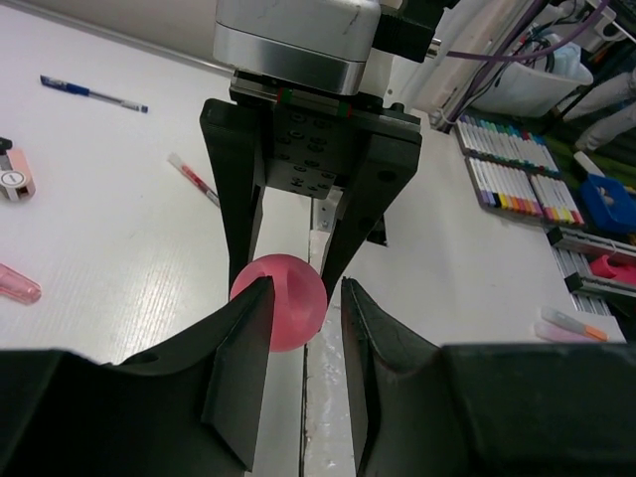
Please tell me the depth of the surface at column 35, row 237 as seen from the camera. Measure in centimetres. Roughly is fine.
44
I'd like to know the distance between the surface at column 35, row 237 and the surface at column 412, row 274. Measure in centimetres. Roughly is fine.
50
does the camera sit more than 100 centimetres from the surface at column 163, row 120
no
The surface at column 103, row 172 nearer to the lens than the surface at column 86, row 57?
yes
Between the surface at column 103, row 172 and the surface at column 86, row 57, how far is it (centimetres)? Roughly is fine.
25
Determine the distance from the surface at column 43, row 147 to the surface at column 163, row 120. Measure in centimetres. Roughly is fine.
17
